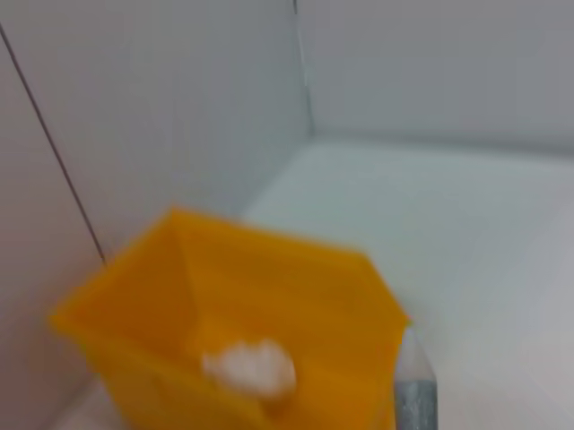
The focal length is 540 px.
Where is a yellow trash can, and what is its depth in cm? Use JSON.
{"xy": [204, 284], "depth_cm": 48.1}
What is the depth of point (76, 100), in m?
0.437
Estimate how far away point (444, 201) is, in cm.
61.7
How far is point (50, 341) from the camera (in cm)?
44.7
